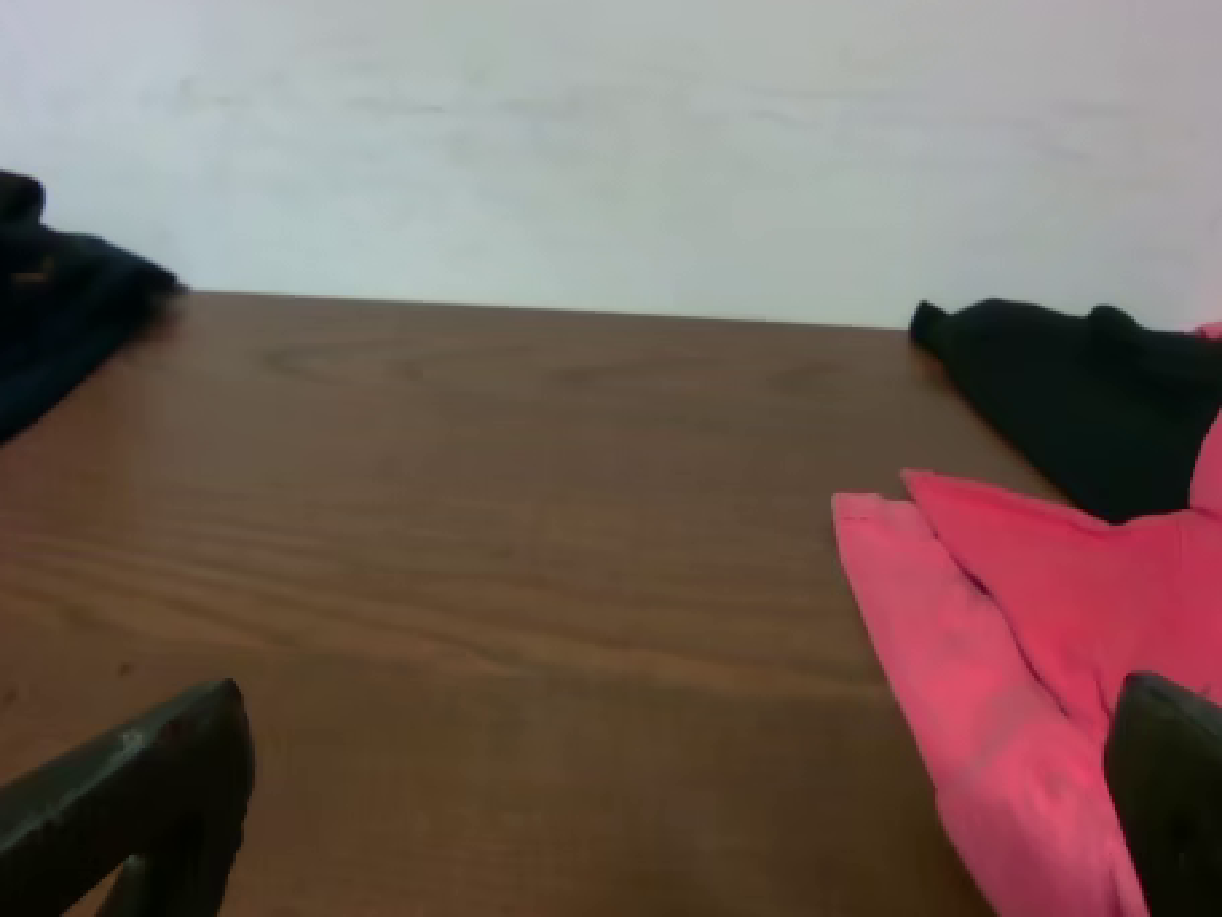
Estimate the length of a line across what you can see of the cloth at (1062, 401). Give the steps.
Physical span ≈ 14.5 cm
Edges: (946, 370), (1203, 439)
Span in pixels = sqrt((1203 - 946)^2 + (439 - 370)^2) = 266 px
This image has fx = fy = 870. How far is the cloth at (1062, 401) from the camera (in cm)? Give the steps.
Distance from the camera = focal length * physical span / span in pixels = 870 * 14.5 / 266 = 47.4 cm
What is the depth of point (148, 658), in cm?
33.6
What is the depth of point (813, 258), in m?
0.587
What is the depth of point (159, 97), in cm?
59.2
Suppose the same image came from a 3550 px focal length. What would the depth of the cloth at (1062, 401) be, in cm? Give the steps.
Distance from the camera = focal length * physical span / span in pixels = 3550 * 14.5 / 266 = 193.5 cm
